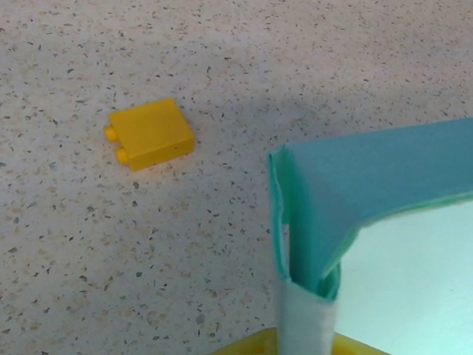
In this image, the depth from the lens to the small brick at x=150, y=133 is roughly 21.9 cm.
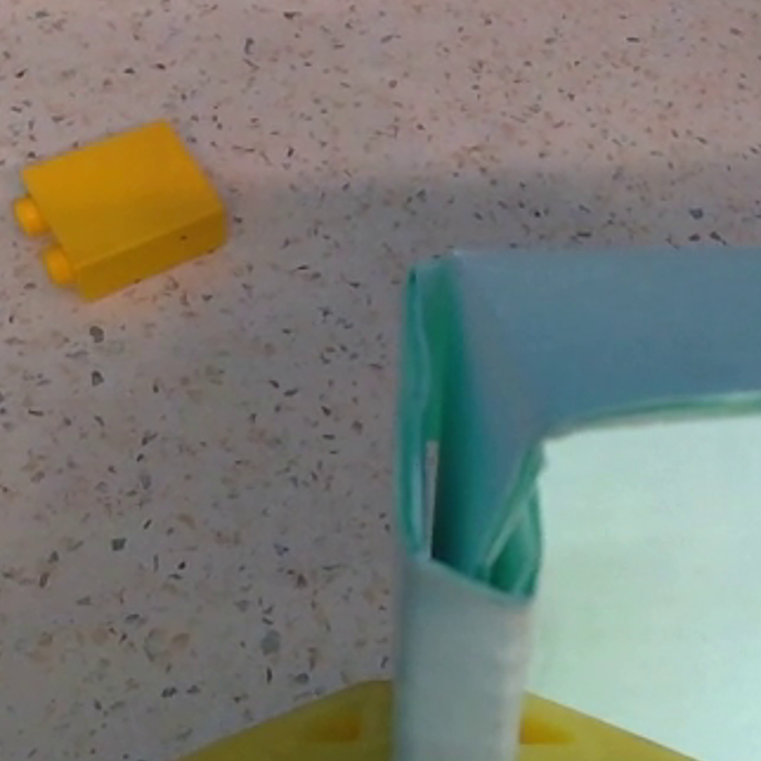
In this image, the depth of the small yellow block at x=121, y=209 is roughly 21.6 cm.
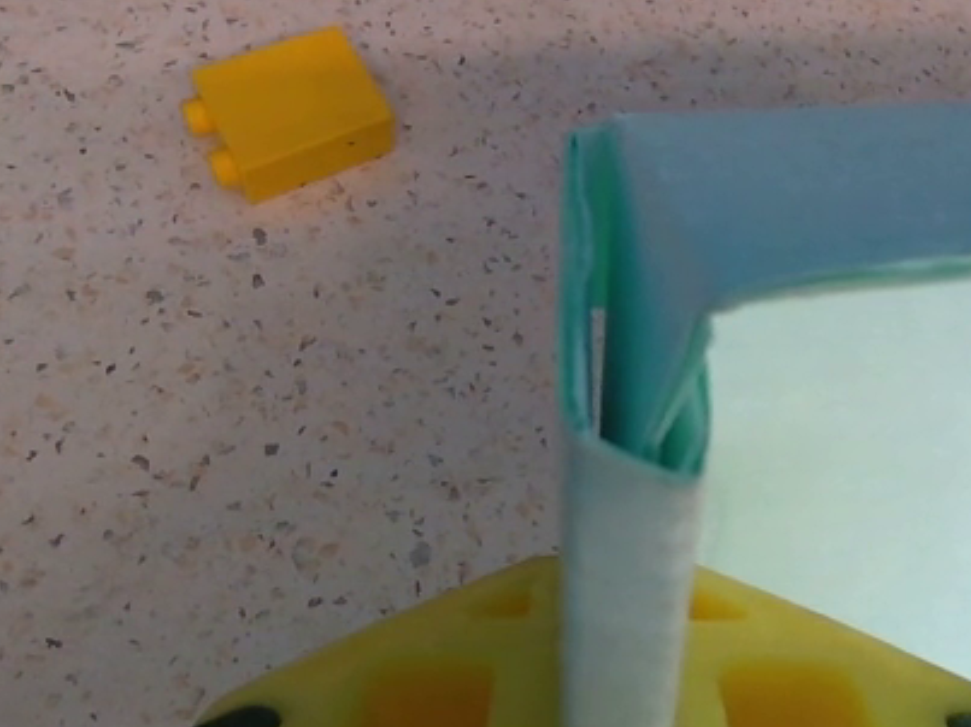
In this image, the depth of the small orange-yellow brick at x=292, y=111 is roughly 22.1 cm.
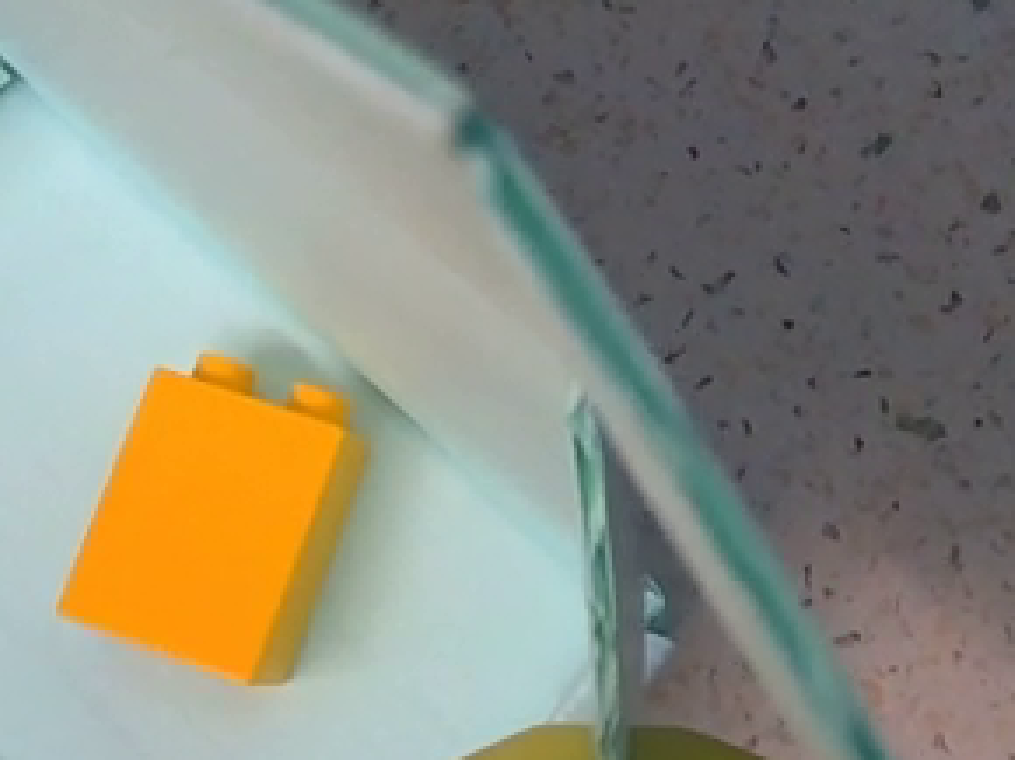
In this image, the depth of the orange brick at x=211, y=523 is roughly 19.8 cm.
